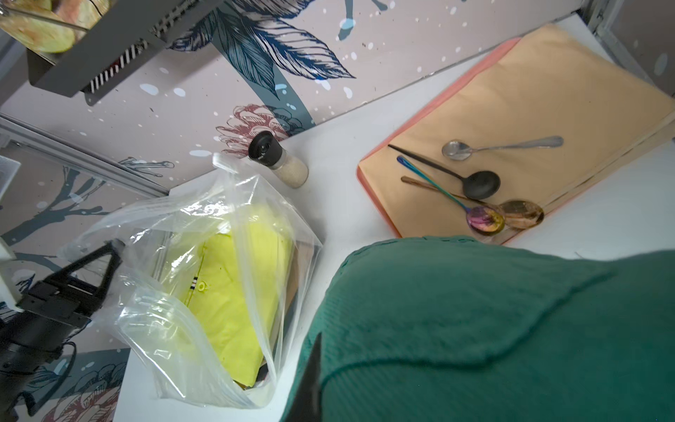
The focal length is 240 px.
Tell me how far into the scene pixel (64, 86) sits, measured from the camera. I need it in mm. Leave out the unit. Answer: 333
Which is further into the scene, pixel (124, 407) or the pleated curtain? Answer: not in the image
